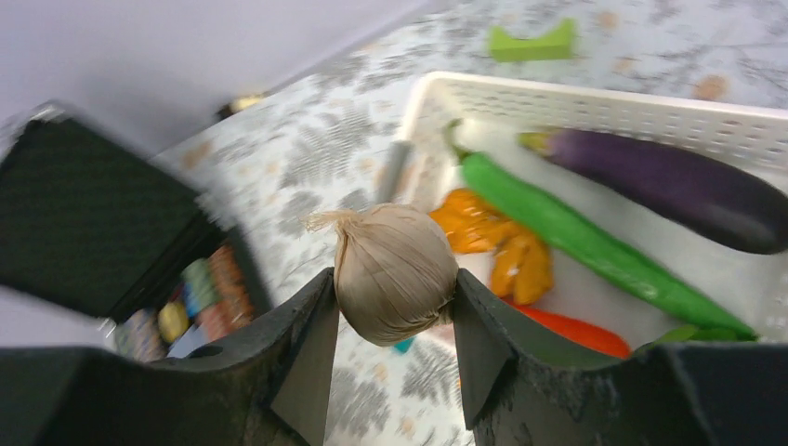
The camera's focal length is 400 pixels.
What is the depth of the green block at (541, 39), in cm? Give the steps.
Physical span ≈ 7.6 cm
Edges: (489, 42), (574, 38)
Span in pixels = √((574 - 489)² + (42 - 38)²) = 85 px
Distance from the camera = focal length × physical span / span in pixels = 400 × 7.6 / 85 = 35.8 cm
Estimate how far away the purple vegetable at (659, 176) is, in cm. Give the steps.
Physical span ≈ 4.5 cm
Edges: (646, 207), (673, 146)
Span in pixels = √((673 - 646)² + (207 - 146)²) = 67 px
Distance from the camera = focal length × physical span / span in pixels = 400 × 4.5 / 67 = 26.9 cm
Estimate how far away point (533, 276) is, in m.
0.34
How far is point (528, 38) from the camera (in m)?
0.39
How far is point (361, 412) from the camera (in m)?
0.42
